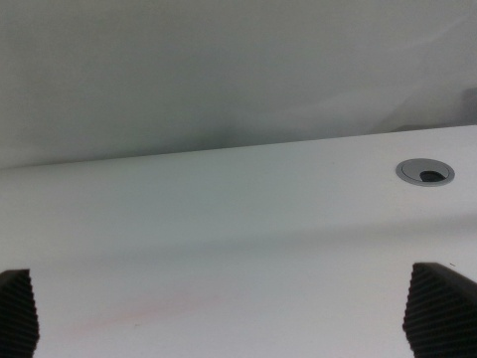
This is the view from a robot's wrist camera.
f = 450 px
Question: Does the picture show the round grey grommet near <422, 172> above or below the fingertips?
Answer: Above.

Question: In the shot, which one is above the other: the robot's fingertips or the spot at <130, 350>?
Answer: The robot's fingertips.

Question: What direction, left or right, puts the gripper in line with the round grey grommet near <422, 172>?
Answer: Right.

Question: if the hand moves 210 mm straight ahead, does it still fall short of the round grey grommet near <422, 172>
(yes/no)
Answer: Yes.

